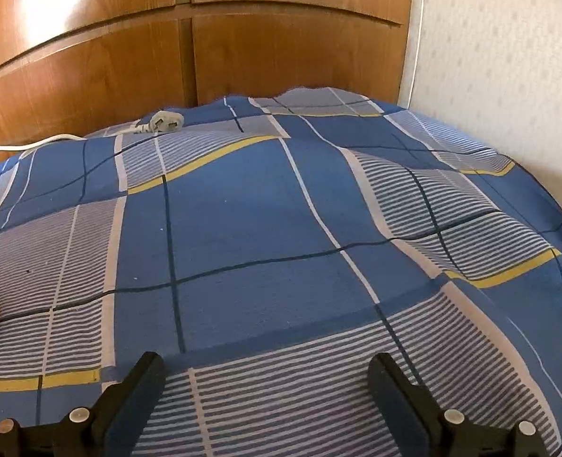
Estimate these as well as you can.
How far from the camera would you say the plug at (166, 122) is, in centimeters? A rough figure will do. Reply in plain English.
Estimated at 28 cm.
how far is it the surface at (411, 396) to the plug at (166, 122)
[centimeters] A rough figure will do. Reply in plain English.
Just about 31 cm.
What is the distance between the surface at (155, 188) and the surface at (120, 45), measured point to point, in centimeters? A rough figure will do. Reply in plain English.
~28 cm
distance from the surface at (376, 171) to the surface at (342, 310), in centimeters? A rough figure will do. Reply in plain English.
Roughly 11 cm.
